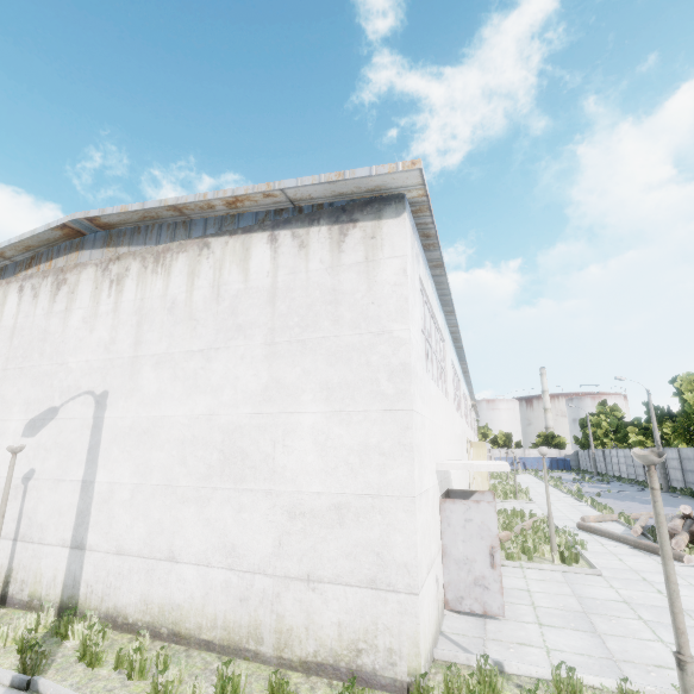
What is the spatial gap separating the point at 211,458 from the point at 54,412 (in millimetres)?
4725

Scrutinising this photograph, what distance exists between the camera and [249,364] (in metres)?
7.41

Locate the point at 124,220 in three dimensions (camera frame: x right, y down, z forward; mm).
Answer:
(-5461, -3092, 9356)

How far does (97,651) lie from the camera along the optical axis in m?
5.75

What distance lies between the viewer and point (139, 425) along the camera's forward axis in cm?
795

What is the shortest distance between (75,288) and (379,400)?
8607mm

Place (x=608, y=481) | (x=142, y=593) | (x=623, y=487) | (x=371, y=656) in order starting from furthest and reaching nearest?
(x=608, y=481), (x=623, y=487), (x=142, y=593), (x=371, y=656)

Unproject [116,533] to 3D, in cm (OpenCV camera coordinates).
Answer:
(-460, 372, 747)

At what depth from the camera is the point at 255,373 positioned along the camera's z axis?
24.0 ft

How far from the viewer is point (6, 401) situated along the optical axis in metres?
9.60

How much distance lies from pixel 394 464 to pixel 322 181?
206 inches

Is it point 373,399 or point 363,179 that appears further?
point 363,179

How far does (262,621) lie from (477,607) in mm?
4433

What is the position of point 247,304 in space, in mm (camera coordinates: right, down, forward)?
(-2049, -876, 7792)

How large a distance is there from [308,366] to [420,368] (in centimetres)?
216

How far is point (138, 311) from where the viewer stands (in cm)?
880

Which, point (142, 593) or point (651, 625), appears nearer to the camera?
point (142, 593)

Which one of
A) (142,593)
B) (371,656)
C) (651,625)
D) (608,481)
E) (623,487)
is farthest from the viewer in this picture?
(608,481)

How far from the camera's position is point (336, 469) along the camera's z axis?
20.7 feet

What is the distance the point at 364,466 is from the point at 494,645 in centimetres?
404

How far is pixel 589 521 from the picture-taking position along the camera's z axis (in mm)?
18180

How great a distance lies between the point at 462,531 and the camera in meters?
8.13

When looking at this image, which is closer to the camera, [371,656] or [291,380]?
[371,656]
